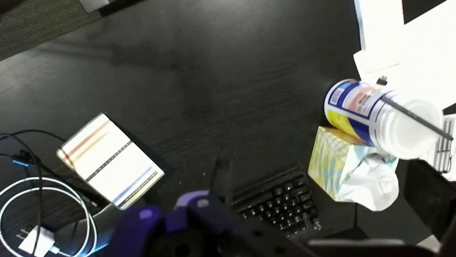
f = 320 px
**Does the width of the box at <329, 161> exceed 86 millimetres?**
yes

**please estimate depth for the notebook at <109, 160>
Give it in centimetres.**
56.3 centimetres

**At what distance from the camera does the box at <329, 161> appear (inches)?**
24.8 inches

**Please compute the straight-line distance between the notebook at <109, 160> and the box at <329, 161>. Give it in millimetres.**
404 millimetres

